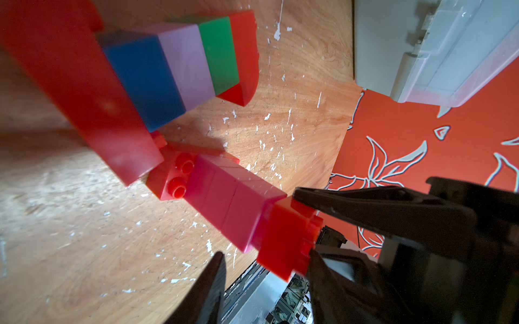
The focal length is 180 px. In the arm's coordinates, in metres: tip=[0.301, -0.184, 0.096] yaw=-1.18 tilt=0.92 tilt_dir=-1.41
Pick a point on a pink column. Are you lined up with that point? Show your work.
Pink column: pixel (230, 202)
Spot straight below the gripper: (262, 259)
Offset right in the image ≈ 0.006 m (measured parallel to the ground, though from here the point appears left of the landing spot)
Offset up in the image ≈ 0.017 m
Image right, in the arm's axes = (cos(yaw), sin(yaw)) = (cos(-1.18), sin(-1.18)) = (0.381, -0.925)
Image up, in the arm's axes = (-sin(yaw), cos(yaw)) = (0.925, 0.381)
Move = offset right * image right + offset up * image up = 0.006 * (0.381, -0.925) + 0.017 * (0.925, 0.381) = (0.018, 0.001) m
New position = tip + move = (0.301, -0.184) + (0.018, 0.001) = (0.319, -0.183) m
Length of the move = sqrt(0.018^2 + 0.001^2) = 0.018 m
Lined up (within 0.02 m)? 0.018 < 0.02, so yes
